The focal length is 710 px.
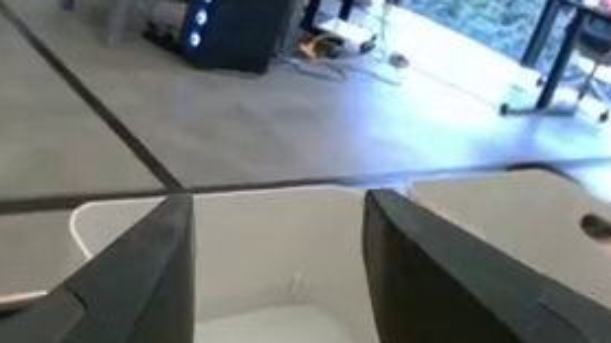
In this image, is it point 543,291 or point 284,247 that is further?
point 284,247

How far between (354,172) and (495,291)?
2.644 metres

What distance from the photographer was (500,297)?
0.245ft

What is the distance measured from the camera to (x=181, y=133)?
2.578 meters

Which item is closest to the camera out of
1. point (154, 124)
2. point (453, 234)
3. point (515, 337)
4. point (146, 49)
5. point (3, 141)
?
point (515, 337)

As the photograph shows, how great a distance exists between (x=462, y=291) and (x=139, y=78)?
9.656 feet

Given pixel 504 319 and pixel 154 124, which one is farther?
pixel 154 124

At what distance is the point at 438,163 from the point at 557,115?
1.499 meters

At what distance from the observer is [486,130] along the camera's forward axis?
11.845ft

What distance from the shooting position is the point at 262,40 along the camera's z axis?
327.3 centimetres

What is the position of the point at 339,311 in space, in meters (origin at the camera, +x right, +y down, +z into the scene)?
(0.018, 0.080, 0.428)

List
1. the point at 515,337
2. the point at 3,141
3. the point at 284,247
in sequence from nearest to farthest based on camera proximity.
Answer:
the point at 515,337 < the point at 284,247 < the point at 3,141

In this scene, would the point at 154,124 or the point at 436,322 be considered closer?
the point at 436,322

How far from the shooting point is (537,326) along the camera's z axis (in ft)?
0.228

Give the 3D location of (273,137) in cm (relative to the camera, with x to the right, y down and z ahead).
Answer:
(-13.1, -13.5, 279.2)

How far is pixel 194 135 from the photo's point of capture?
8.504 feet

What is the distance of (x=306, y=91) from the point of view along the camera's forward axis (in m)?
3.387

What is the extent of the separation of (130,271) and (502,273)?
0.040 m

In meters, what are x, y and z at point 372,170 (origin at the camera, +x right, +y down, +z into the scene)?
(0.245, -0.009, 2.786)

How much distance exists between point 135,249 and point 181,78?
3045 millimetres

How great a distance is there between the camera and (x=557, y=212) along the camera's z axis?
1.974ft

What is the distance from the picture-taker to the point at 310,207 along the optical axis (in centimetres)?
40.8

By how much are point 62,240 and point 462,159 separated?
1.887 metres
